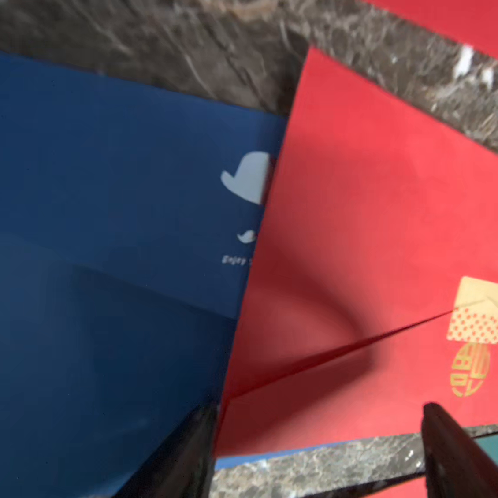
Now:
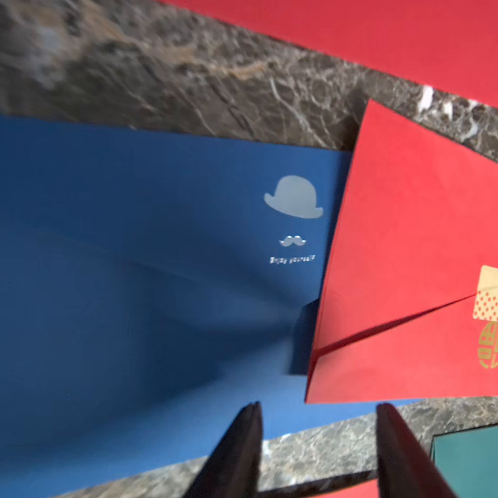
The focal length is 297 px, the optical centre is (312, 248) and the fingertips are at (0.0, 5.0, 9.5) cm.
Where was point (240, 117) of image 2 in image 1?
[242, 70]
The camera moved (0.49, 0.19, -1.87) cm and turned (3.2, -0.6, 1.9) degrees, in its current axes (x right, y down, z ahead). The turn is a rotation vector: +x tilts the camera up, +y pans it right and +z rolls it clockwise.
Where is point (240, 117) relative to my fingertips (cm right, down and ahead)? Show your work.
Match in image 1: (242, 70)
Lens distortion: small
Without the rotation = (242, 70) rotated by (-3.2, 0.6, -1.9) degrees = (242, 94)
Shift in y = 94 - 117 = -23 px
Pixels from centre = 94 - 248 = -154 px
Depth = (focal length * move down - pixels from centre * move ahead) / shift = (297 * 0.19 - (-154) * (-1.87)) / (-23) = (56.43 - 287.98) / (-23) = -231.55 / (-23) = 10.1 cm
Right of the camera: about -2.4 cm
Down from the camera: about -4.2 cm
From the fingertips = (right, down, depth) - fingertips = (-2.4, -4.2, 10.1) - (0.0, 5.0, 9.5) = (-2.4, -9.2, 0.6) cm
Between the fingers? no
